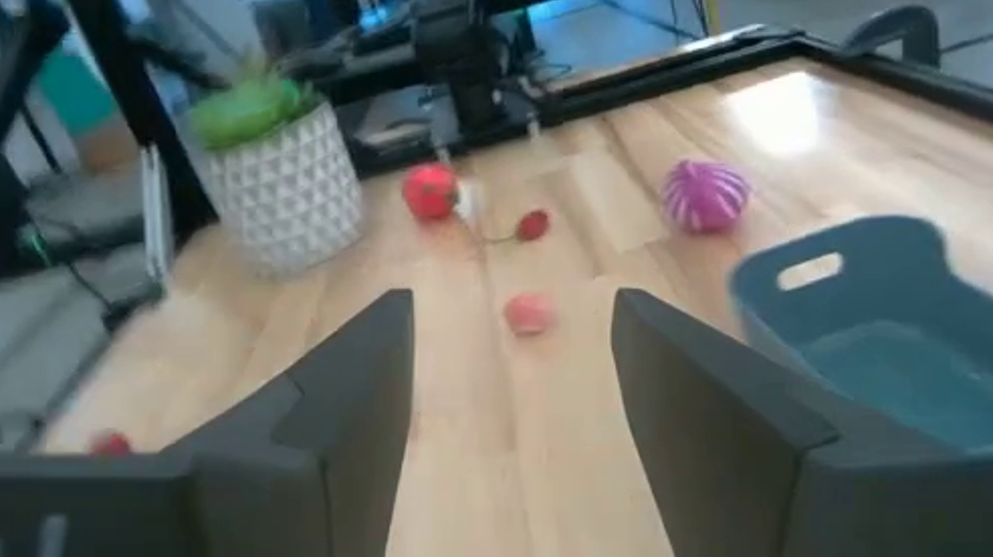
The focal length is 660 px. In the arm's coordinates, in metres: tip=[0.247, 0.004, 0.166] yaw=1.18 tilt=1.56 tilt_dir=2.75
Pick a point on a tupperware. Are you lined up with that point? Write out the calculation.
Tupperware: pixel (931, 352)
Going straight down, the gripper lands: below the image
Offset right in the image ≈ 0.160 m
Offset up in the image ≈ 0.162 m
Image right, in the arm's axes = (cos(yaw), sin(yaw)) = (cos(1.18), sin(1.18)) = (0.381, 0.925)
Image up, in the arm's axes = (-sin(yaw), cos(yaw)) = (-0.925, 0.381)
Move = offset right × image right + offset up × image up = 0.160 × (0.381, 0.925) + 0.162 × (-0.925, 0.381) = (-0.089, 0.210) m
Goal = tip + move = (0.247, 0.004) + (-0.089, 0.210) = (0.158, 0.214) m
Distance to move = √((-0.089)² + 0.210²) = 0.228 m
Lined up (within 0.02 m)? 0.228 ≥ 0.02, so no
